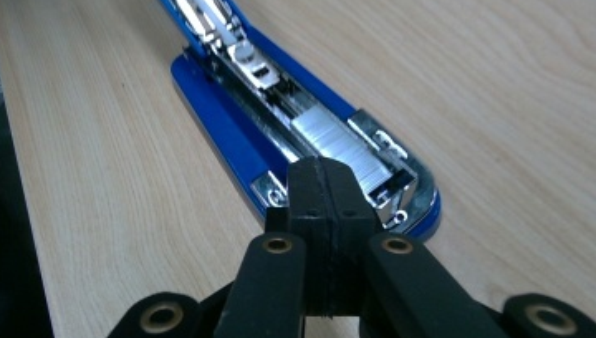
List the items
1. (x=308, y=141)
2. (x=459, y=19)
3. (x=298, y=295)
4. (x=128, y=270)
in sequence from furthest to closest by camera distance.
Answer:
(x=459, y=19)
(x=128, y=270)
(x=308, y=141)
(x=298, y=295)

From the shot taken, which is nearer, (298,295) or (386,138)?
(298,295)

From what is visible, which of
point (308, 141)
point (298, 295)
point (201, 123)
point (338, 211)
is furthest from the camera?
point (201, 123)

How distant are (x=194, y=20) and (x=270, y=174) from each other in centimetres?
7.4

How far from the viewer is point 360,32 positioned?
186mm

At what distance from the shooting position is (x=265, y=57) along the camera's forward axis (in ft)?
0.451

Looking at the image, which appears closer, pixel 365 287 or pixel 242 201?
pixel 365 287

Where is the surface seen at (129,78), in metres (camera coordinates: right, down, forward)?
(-0.087, -0.047, 0.182)

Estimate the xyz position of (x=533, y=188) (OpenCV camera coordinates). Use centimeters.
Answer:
(8.7, 0.7, 13.6)

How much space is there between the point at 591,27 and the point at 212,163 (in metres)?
0.188

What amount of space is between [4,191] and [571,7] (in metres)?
0.353

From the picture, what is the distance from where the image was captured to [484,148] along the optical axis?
146 millimetres

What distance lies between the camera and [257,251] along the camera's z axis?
0.070 m

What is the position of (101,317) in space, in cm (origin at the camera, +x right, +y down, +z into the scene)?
(-6.9, 5.2, 12.4)

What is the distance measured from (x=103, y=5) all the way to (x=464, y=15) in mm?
209

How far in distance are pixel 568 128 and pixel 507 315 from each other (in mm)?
125

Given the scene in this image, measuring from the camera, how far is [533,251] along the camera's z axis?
0.124 metres

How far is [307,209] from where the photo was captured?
80mm

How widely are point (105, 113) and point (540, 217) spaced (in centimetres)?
19.0

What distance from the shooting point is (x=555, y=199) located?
0.436 feet

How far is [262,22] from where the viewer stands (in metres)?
0.196

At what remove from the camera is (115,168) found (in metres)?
0.155

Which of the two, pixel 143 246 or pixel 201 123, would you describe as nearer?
pixel 143 246
